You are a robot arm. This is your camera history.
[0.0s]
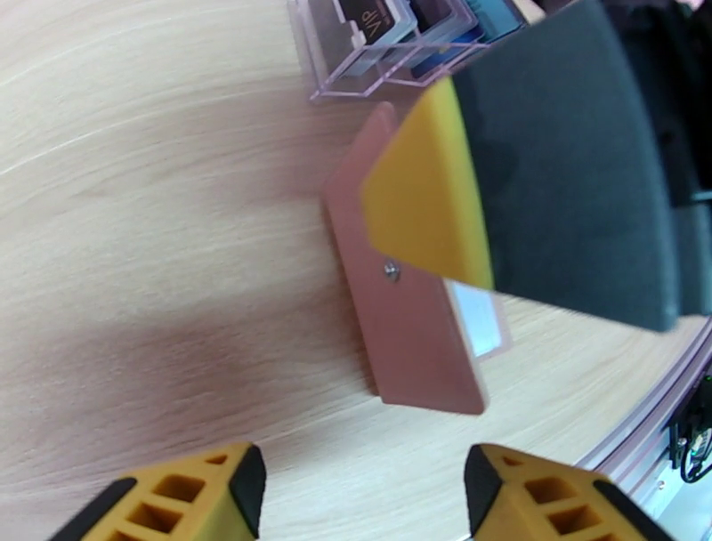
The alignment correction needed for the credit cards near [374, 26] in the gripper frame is 0.7 cm right and 12.7 cm up.
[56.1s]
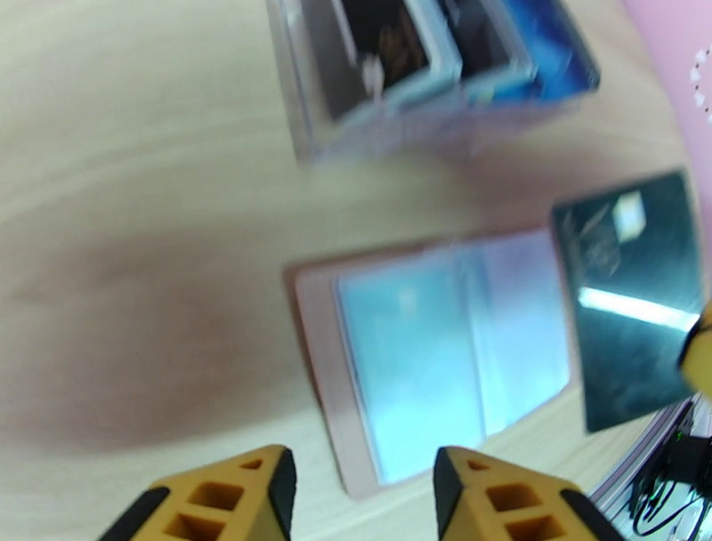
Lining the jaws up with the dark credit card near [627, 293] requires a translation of 8.1 cm right and 3.7 cm up.
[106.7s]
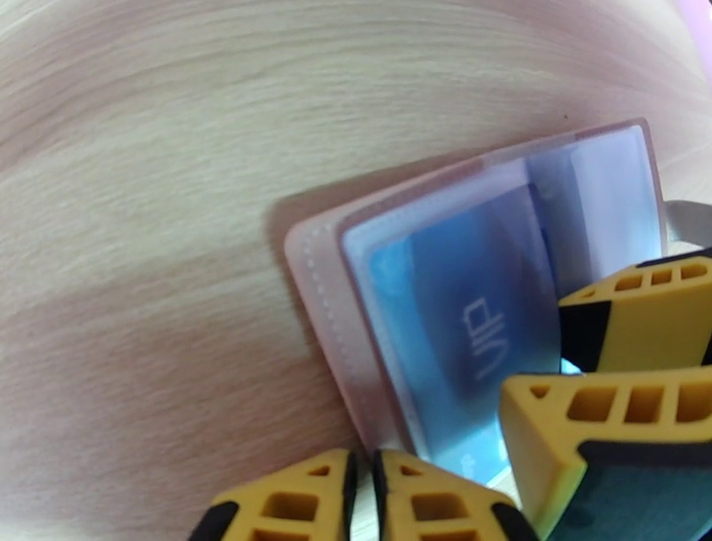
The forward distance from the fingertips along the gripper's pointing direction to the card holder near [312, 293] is 1.2 cm.
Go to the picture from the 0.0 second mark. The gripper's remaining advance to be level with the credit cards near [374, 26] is 14.9 cm.
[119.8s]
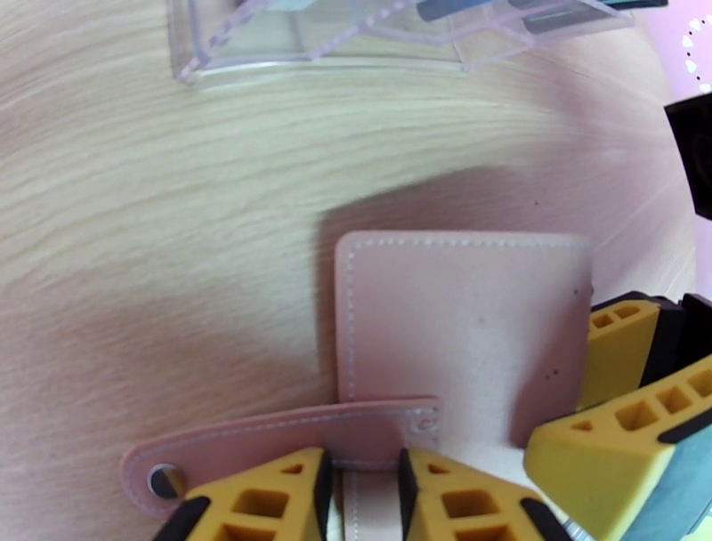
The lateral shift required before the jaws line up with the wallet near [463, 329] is 2.3 cm right.
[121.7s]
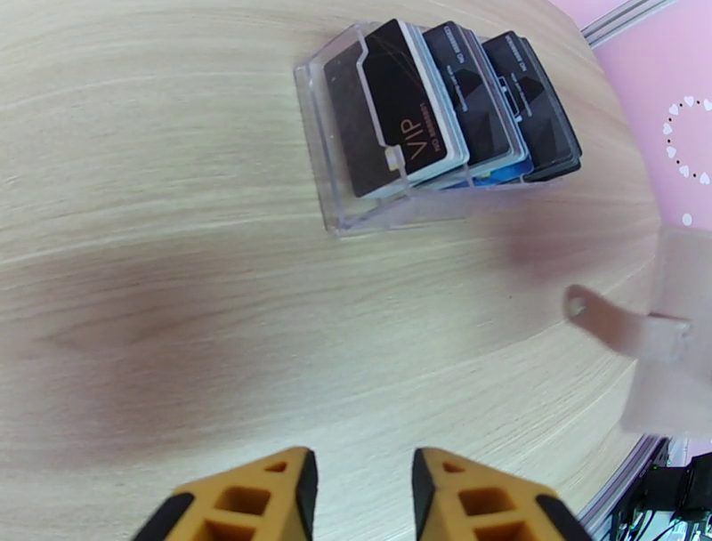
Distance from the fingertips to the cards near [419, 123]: 13.5 cm.
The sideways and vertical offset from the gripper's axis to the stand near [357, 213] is 0.2 cm left and 2.7 cm up.
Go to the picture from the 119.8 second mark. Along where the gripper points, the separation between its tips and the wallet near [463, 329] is 1.3 cm.
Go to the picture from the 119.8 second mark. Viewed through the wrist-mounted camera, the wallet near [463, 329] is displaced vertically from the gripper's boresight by 3.4 cm up.
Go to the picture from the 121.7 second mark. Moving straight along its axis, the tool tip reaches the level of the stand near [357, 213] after 12.1 cm.
